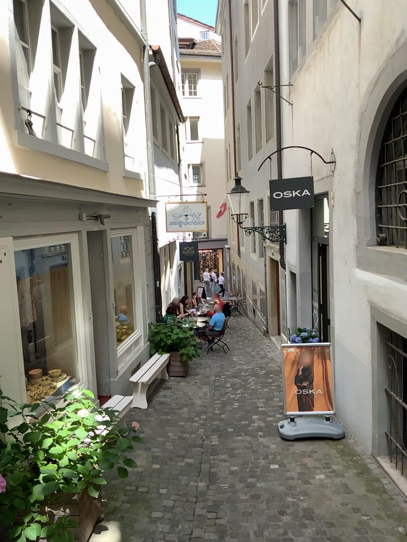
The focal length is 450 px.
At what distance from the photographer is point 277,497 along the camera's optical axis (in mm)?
4172

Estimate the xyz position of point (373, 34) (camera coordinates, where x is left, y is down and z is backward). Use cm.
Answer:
(-151, -211, -404)

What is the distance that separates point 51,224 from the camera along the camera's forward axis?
4.73 m

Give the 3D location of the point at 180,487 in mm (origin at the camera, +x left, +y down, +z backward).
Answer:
(236, 2125, -4410)

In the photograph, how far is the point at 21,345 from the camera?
413cm

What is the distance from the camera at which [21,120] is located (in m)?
4.21

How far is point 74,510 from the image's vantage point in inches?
136

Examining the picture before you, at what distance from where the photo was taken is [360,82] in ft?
14.2

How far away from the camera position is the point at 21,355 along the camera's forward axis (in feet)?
13.4

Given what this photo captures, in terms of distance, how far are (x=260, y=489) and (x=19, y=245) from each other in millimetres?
3253

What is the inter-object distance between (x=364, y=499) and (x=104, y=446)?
237cm

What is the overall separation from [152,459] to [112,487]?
70 centimetres

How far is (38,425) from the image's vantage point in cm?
342

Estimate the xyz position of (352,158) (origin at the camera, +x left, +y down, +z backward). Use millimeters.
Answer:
(-1548, -1162, -4742)

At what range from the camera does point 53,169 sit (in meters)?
4.72
